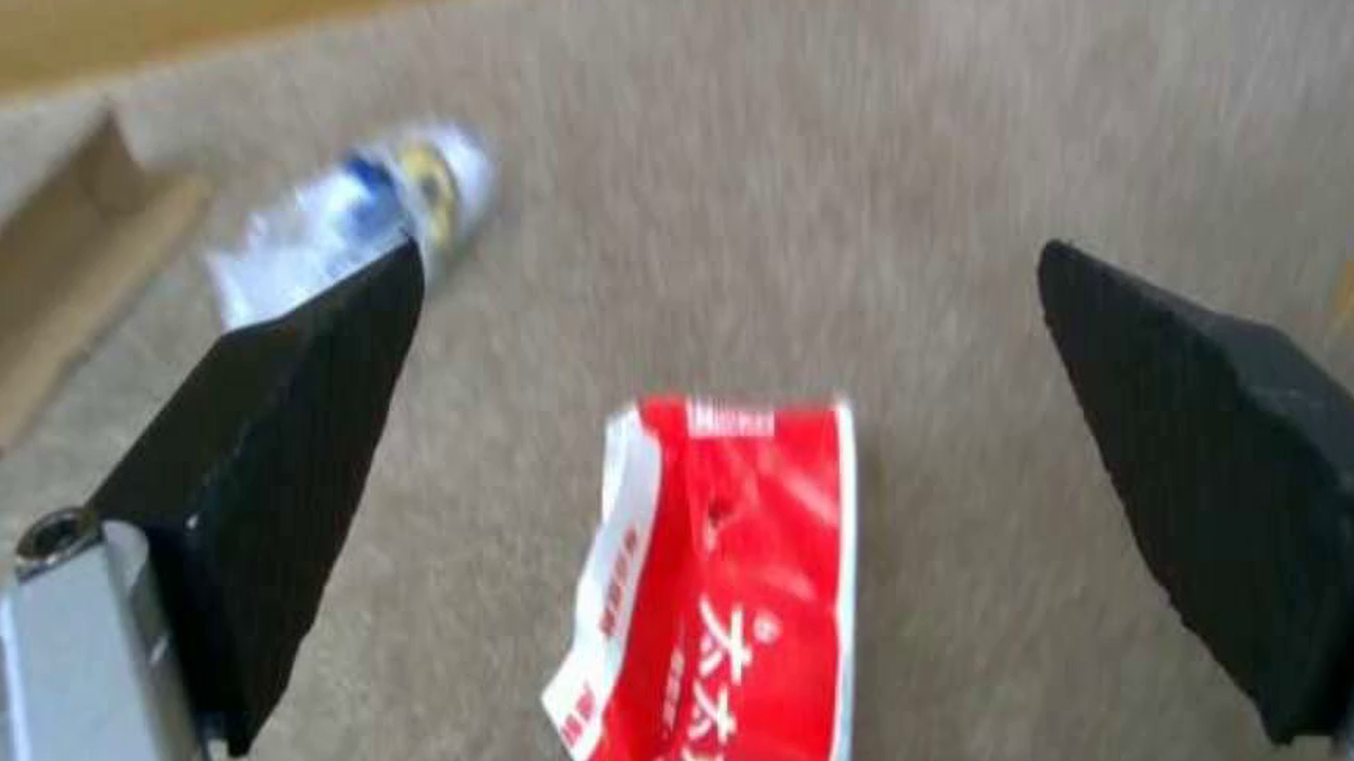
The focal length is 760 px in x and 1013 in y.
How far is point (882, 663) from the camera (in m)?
0.32
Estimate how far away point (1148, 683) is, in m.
0.30
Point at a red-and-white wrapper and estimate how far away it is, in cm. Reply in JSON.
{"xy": [709, 661], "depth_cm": 27.7}
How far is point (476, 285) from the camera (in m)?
0.46
